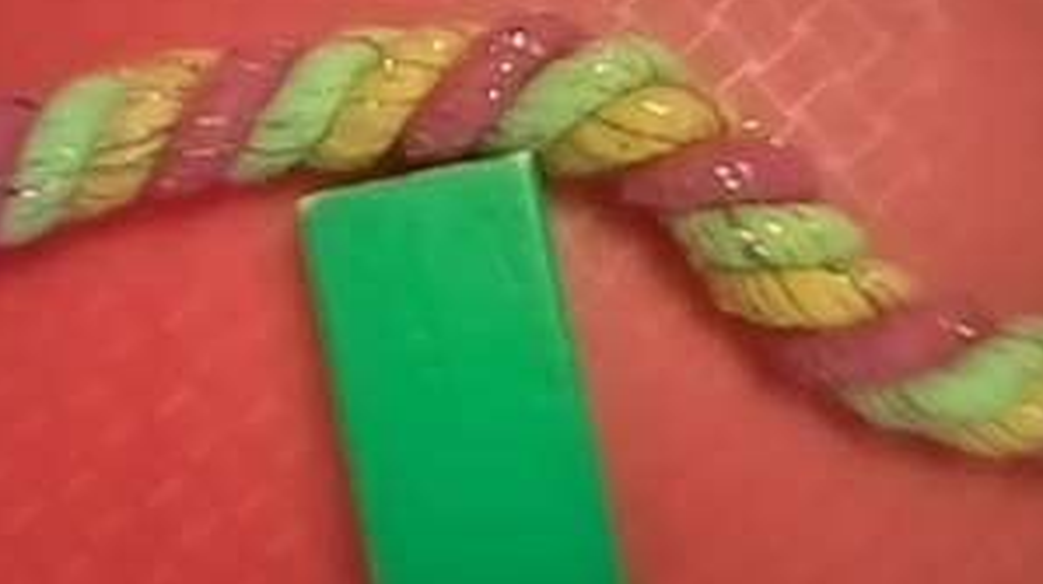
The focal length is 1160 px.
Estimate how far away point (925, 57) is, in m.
0.150
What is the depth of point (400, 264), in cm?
13.4
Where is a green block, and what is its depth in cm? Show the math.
Position in the image: (442, 319)
Opposite edges: (349, 453), (582, 405)
Apparent size = √((582 − 349)² + (453 − 405)²) = 238 px
Real size ≈ 2.7 cm
Depth = focal length × real size / apparent size = 1160 × 2.7 / 238 = 13.2 cm
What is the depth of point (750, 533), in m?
0.146
